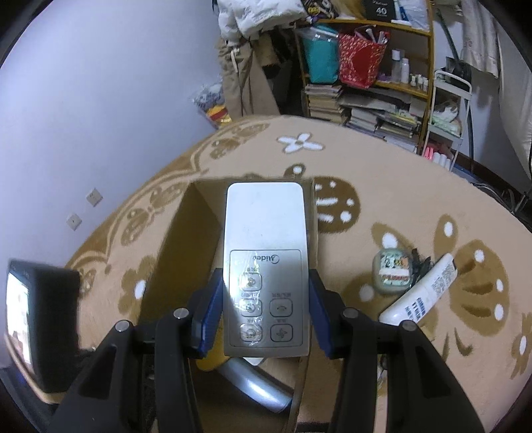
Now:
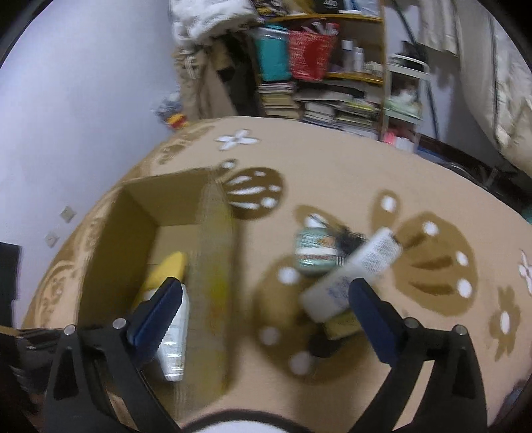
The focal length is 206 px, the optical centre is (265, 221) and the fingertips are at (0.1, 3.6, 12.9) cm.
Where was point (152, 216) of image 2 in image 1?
[217, 218]
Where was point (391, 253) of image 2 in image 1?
[451, 277]
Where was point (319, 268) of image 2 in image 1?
[395, 288]
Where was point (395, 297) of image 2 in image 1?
[449, 317]
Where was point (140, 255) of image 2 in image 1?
[204, 259]
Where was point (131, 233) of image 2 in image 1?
[197, 235]
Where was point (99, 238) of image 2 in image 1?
[163, 236]
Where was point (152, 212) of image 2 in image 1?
[219, 214]
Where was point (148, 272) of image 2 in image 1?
[211, 276]
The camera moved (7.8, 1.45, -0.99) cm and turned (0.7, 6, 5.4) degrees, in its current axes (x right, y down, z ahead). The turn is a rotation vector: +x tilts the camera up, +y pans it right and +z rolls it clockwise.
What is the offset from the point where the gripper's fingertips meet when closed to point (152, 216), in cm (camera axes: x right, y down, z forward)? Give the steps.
Same point in image 1: (217, 218)
Lens distortion: too large to triangulate
Depth by eye ≈ 28.0 cm
Right of the camera ≈ -17.2 cm
Down from the camera ≈ -0.7 cm
From the fingertips = (right, down, depth) - fingertips = (-17.2, -0.7, 28.0) - (0.1, 3.6, 12.9) = (-17.3, -4.3, 15.1) cm
Between the fingers? no
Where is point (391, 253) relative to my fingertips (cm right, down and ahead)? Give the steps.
Same point in image 1: (451, 277)
Lens distortion: too large to triangulate
Depth by eye ≈ 20.8 cm
Right of the camera ≈ 14.9 cm
Down from the camera ≈ 3.9 cm
From the fingertips = (right, down, depth) - fingertips = (14.9, 3.9, 20.8) - (0.1, 3.6, 12.9) = (14.8, 0.3, 7.9) cm
Between the fingers? no
